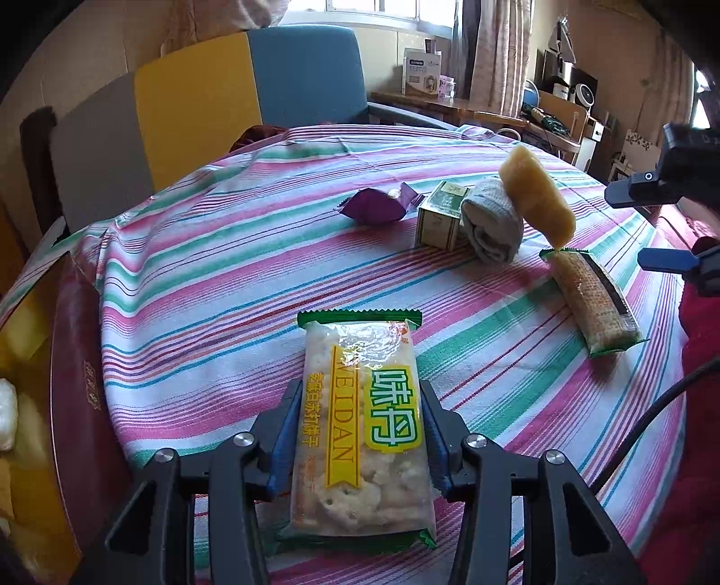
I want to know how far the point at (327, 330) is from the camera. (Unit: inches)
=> Around 4.7 in.
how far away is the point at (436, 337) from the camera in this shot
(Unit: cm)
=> Around 14.7 cm.
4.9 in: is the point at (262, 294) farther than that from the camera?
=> Yep.
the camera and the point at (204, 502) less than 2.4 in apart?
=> Nope.
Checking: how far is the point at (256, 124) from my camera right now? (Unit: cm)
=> Around 65.5 cm.
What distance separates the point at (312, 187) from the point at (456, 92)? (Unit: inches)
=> Around 57.1 in.
